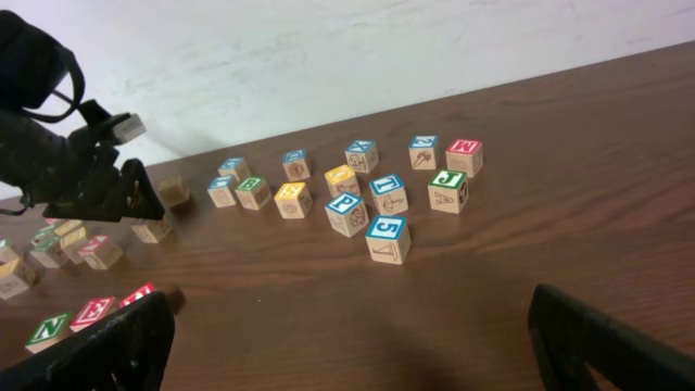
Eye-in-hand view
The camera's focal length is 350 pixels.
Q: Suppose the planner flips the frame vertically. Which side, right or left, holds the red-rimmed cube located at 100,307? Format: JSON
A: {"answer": "left"}
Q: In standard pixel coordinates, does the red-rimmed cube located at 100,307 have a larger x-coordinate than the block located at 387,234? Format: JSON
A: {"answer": "no"}
